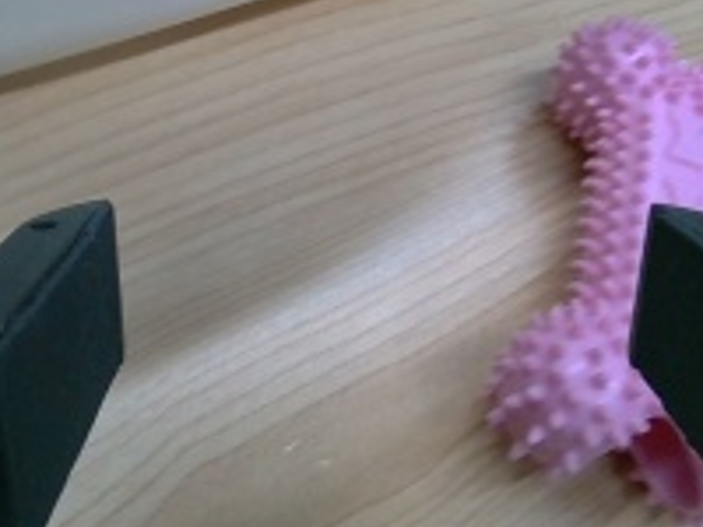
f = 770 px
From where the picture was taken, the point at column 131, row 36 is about 7.1 inches away.
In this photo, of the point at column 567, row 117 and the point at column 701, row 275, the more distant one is the point at column 567, row 117.
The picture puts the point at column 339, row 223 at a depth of 7.1 inches.
